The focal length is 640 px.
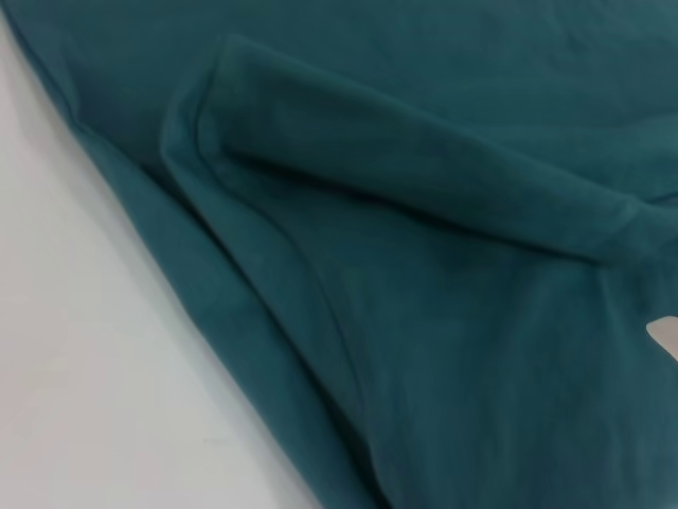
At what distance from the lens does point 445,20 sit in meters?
0.341

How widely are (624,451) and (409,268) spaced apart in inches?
3.99

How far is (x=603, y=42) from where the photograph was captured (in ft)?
1.253

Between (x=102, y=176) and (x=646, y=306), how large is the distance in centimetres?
22.8

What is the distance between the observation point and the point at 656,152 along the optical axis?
0.336 m

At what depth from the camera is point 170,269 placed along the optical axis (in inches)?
8.51

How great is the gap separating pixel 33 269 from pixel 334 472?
11.2 centimetres

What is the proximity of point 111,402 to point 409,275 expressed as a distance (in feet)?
0.374

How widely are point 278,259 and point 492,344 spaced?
0.086 meters

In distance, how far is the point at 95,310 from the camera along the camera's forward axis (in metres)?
0.203

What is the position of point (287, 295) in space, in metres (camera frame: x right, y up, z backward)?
(-0.015, -0.013, -0.220)

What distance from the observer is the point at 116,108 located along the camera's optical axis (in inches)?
9.54

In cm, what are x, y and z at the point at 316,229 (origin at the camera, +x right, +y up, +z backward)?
(-0.6, 1.1, -23.9)

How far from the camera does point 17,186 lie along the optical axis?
8.51 inches

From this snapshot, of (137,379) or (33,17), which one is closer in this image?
(137,379)

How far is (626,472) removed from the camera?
23.2cm

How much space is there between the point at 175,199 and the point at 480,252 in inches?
4.87

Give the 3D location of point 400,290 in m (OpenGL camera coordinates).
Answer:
(0.025, -0.012, -0.238)

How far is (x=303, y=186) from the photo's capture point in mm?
248

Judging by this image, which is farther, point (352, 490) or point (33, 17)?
point (33, 17)

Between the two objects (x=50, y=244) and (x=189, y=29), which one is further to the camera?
(x=189, y=29)
